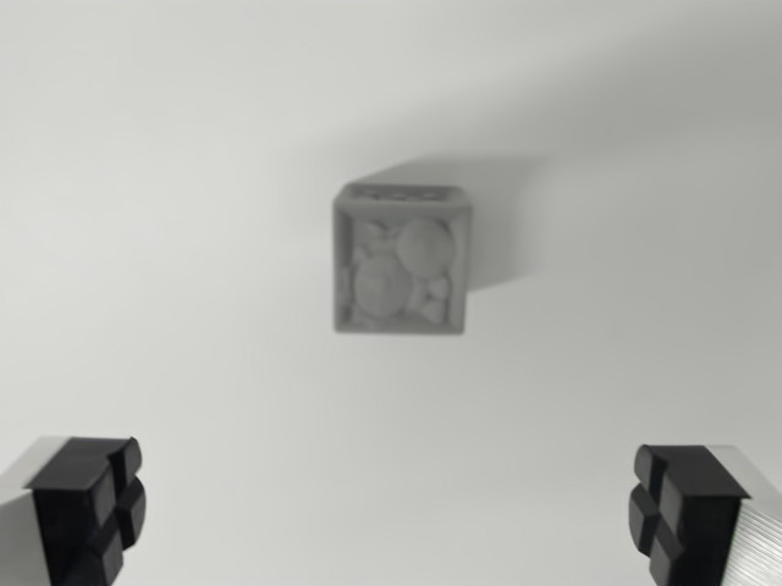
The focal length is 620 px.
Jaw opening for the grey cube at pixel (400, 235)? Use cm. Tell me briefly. Looks like 5.2 cm.
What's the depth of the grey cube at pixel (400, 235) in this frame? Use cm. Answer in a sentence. The camera is 24.1 cm from the grey cube at pixel (400, 235).
